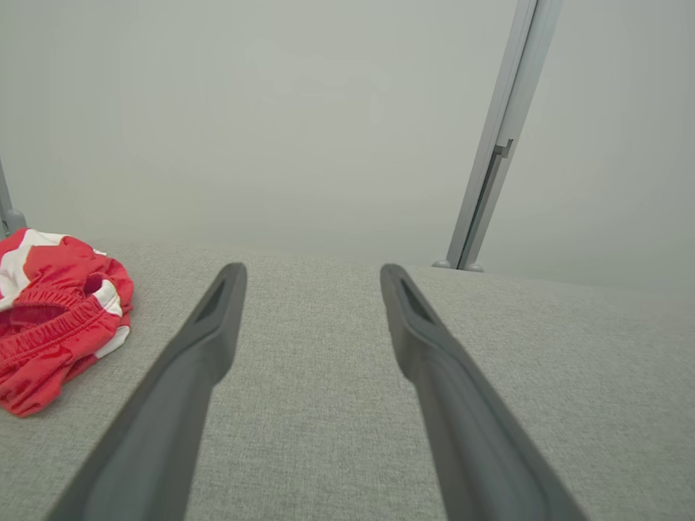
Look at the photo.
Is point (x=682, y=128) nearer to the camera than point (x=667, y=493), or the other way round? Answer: The closer one is point (x=667, y=493).
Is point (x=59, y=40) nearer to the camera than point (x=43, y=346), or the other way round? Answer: The closer one is point (x=43, y=346).
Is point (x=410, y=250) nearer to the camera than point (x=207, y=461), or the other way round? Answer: The closer one is point (x=207, y=461).
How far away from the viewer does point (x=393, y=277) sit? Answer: 100mm or so.
